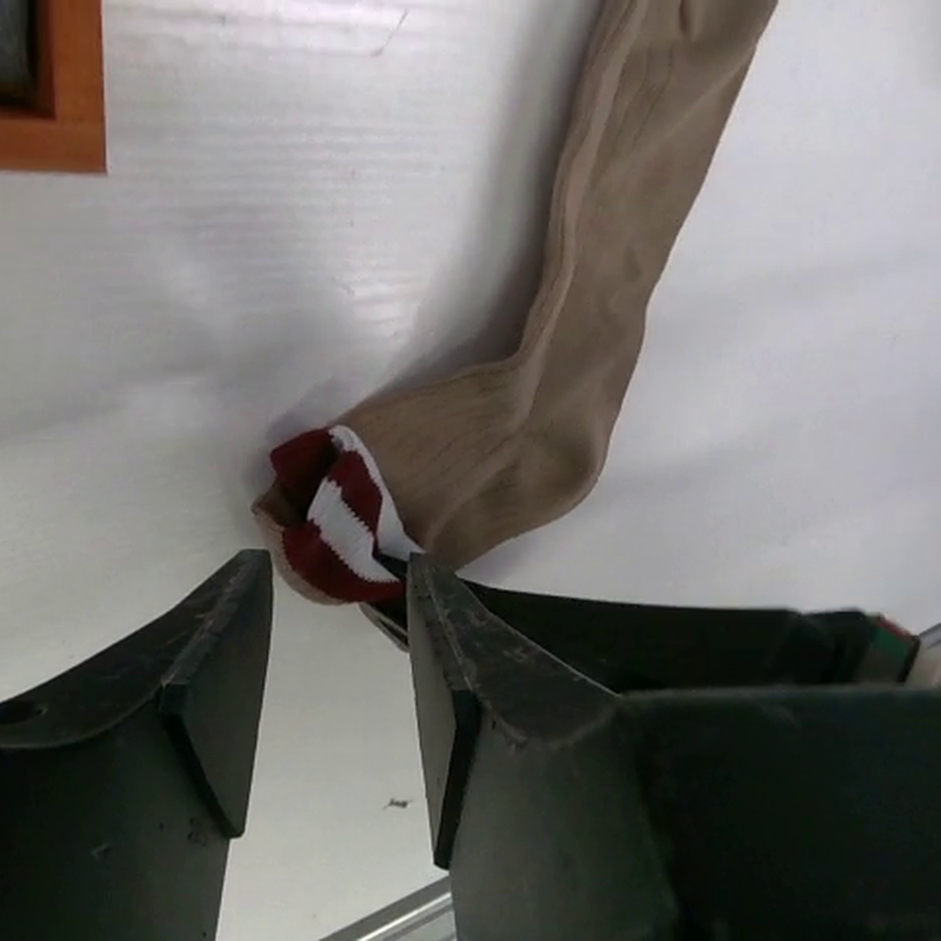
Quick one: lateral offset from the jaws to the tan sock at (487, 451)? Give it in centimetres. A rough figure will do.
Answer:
right: 4
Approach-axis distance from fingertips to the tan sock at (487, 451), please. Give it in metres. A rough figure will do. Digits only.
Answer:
0.07
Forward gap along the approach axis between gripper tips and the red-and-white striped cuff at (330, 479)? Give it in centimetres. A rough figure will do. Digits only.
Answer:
4
